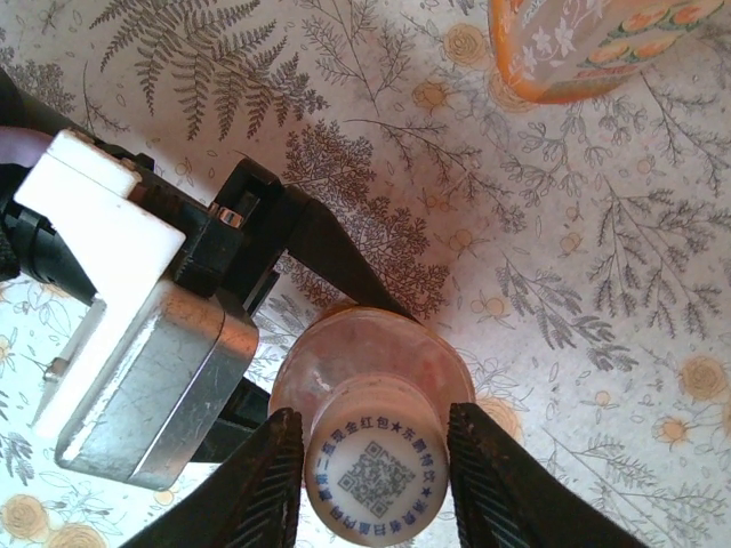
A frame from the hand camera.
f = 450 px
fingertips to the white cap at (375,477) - 0.011 m.
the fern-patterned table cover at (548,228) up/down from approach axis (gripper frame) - 0.026 m down.
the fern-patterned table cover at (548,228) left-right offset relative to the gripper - 0.111 m right.
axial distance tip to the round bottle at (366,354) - 0.030 m.
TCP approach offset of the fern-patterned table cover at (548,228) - 0.192 m.
